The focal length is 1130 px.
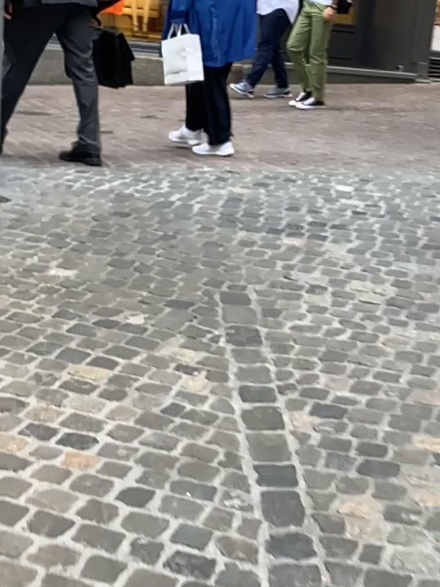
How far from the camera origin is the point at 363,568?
2460 millimetres

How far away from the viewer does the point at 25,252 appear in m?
4.38

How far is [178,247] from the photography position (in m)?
4.65

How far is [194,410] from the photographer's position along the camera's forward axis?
317cm

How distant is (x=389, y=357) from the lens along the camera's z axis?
11.9ft

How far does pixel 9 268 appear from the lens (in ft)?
13.7

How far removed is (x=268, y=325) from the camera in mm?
3855

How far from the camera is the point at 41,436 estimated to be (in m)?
2.90
